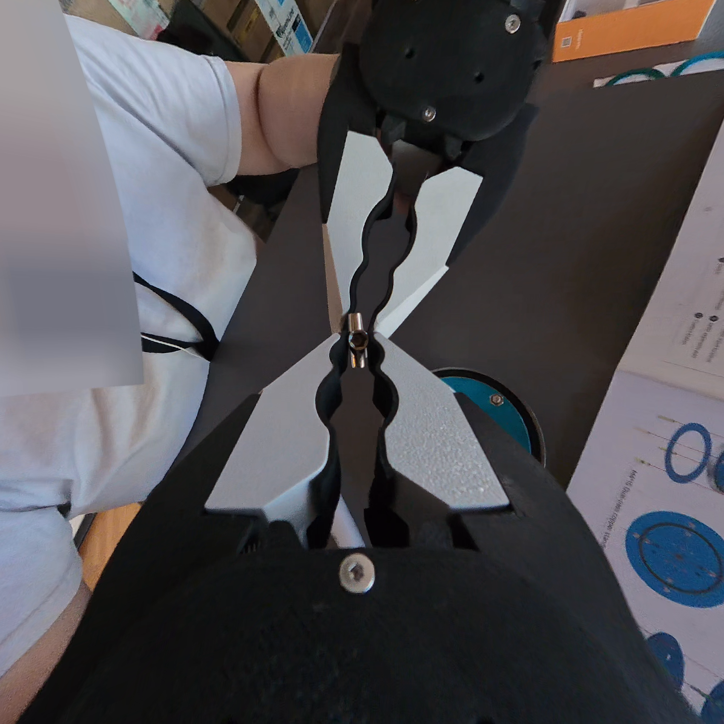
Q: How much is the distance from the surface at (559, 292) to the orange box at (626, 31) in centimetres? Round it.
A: 100
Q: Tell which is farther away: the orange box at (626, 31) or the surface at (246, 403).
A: orange box at (626, 31)
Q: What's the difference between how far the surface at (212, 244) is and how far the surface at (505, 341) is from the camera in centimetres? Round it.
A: 10
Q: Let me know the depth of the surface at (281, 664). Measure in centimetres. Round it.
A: 4
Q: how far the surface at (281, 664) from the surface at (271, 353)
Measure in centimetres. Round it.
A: 27
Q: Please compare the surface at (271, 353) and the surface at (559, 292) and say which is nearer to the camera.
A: surface at (559, 292)
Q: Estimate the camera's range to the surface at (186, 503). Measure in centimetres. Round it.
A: 6
